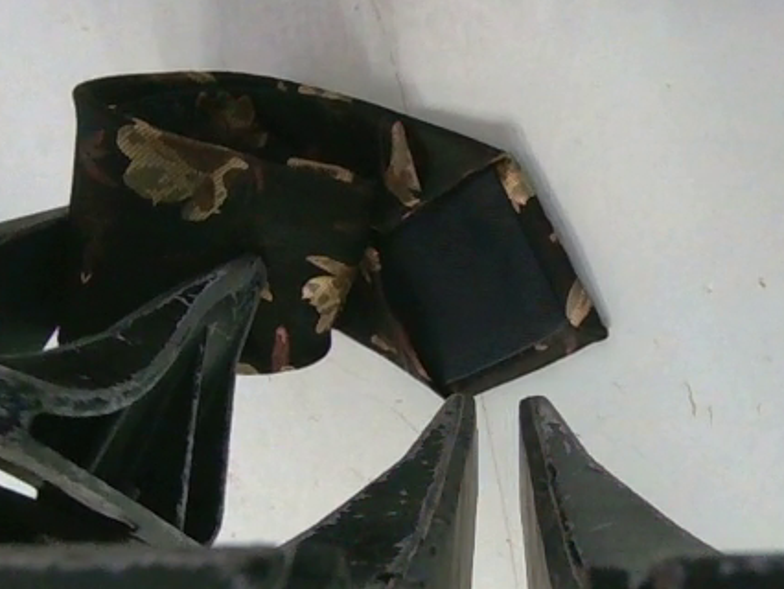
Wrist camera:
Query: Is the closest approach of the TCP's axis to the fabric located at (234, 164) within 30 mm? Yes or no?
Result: No.
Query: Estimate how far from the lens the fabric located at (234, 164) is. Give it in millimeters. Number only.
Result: 202
